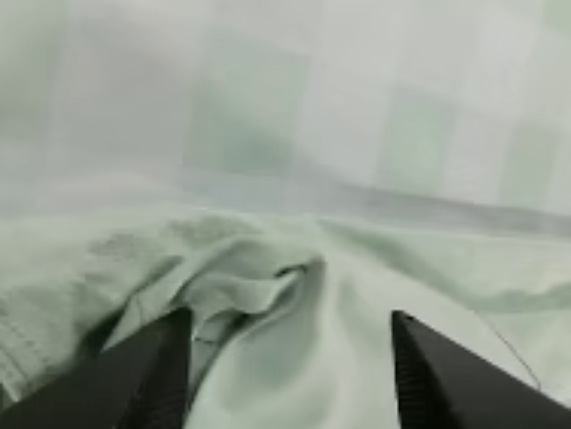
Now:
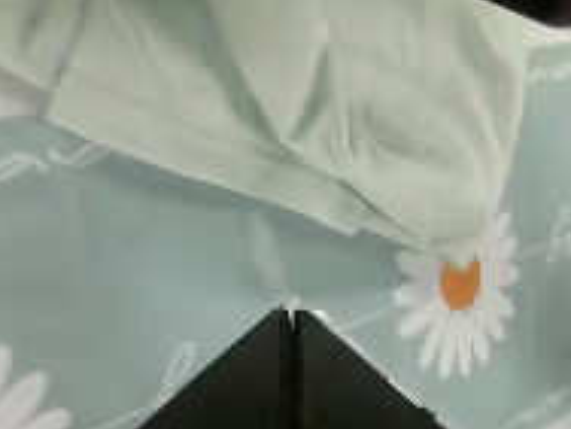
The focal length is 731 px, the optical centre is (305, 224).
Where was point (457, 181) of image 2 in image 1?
out of view
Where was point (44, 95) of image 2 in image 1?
out of view
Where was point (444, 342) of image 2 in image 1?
out of view
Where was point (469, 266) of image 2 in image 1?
out of view
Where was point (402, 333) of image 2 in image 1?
out of view
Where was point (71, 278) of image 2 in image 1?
out of view
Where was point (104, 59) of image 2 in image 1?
out of view
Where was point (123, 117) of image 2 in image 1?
out of view
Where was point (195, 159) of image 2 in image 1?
out of view
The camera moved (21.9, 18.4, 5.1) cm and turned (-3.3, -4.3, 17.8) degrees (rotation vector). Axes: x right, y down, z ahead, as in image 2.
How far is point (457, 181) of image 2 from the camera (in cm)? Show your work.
Same point in image 1: out of view, so can't triangulate
Estimated depth ~ 44.7 cm
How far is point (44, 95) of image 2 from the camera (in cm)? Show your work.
Same point in image 1: out of view, so can't triangulate
Estimated depth ~ 29.0 cm
